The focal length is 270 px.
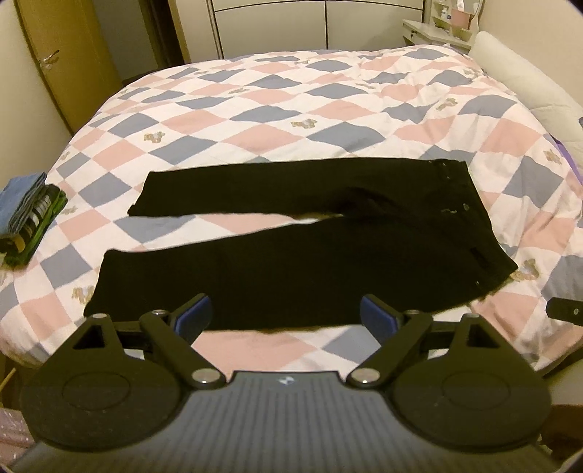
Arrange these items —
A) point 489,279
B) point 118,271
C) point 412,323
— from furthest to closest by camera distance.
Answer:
point 118,271 > point 489,279 > point 412,323

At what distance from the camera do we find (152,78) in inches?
45.19

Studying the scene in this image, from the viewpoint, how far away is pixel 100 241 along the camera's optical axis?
21.28 inches

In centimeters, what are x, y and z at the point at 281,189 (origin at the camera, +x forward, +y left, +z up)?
(58.1, 1.3, 9.2)

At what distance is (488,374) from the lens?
5.0 centimetres

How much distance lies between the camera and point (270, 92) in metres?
0.885

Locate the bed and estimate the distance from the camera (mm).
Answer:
(276,102), 834 mm

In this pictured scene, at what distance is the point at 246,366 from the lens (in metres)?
0.376

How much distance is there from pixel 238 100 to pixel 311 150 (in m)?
0.386

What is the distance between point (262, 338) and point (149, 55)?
11.967ft

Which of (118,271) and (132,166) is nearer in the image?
(118,271)

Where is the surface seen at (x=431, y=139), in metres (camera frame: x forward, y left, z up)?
(0.638, -0.395, 0.255)

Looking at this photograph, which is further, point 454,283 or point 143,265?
point 143,265

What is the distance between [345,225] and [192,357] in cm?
44.5

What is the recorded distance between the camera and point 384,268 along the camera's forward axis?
0.436 meters

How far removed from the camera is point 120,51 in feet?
7.872

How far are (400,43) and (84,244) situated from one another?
8.108ft

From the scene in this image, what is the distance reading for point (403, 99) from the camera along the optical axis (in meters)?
0.800
